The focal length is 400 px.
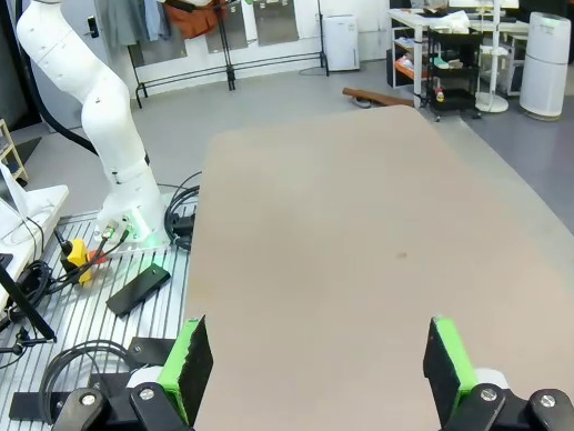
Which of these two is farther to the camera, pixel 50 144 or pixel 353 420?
pixel 50 144

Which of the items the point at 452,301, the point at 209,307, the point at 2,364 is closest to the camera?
the point at 452,301

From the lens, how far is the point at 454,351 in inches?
4.28

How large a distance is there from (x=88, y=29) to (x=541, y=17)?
397.8 centimetres

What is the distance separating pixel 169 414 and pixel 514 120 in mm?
3380

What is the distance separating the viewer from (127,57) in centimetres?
379.5

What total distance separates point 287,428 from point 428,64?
9.843ft

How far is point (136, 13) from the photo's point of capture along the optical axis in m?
3.422

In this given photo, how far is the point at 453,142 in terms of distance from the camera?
2.622m

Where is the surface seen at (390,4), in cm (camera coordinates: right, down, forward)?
(108.0, -222.3, 377.7)

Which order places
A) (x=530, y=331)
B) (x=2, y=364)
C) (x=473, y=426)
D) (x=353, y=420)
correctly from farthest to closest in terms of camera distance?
(x=2, y=364) → (x=530, y=331) → (x=353, y=420) → (x=473, y=426)

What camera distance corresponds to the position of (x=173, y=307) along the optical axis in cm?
81.0

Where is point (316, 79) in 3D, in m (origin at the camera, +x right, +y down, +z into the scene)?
(0.292, -1.346, 3.846)

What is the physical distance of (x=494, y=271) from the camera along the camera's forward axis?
1.899 feet

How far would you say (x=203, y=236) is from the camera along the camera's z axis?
74.4 centimetres

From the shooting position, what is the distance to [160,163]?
2.824 m

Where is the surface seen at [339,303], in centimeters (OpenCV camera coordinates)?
(7.6, 12.9, 58.0)

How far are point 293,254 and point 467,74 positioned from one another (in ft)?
9.043

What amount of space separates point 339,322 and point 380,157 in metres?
0.465

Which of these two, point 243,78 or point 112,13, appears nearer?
point 112,13

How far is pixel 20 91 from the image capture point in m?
4.483

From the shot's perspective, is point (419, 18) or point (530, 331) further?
point (419, 18)

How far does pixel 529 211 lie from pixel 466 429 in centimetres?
229.2
